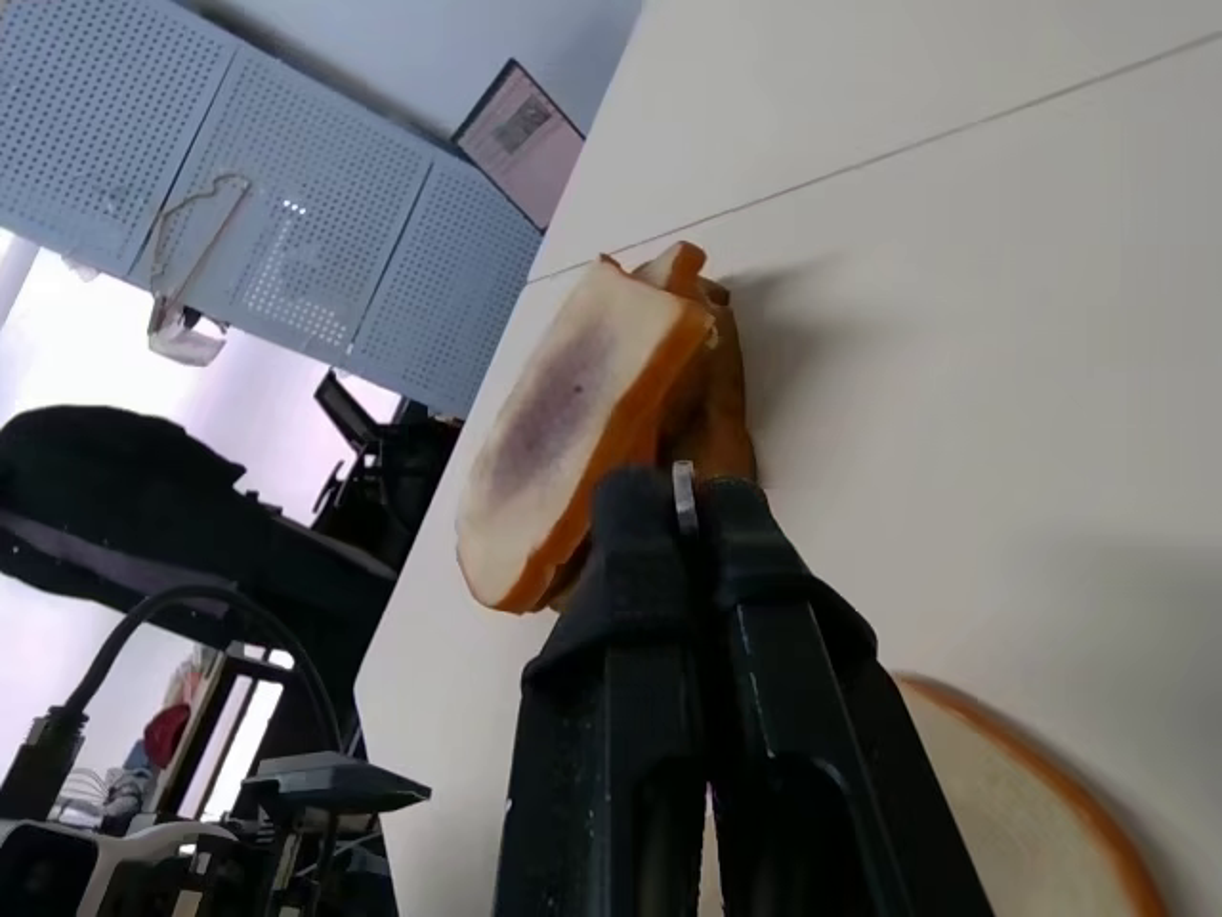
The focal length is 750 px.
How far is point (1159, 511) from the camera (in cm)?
14.4
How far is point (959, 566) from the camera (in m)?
0.178
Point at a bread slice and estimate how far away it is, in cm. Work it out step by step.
Position in the image: (579, 419)
Opposite edges: (482, 602), (660, 290)
Apparent size = sqrt((660 - 482)^2 + (602 - 290)^2) = 359 px
Actual size ≈ 13.4 cm
Depth = focal length * actual size / apparent size = 750 * 13.4 / 359 = 28.0 cm
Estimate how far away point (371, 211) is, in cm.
148.4
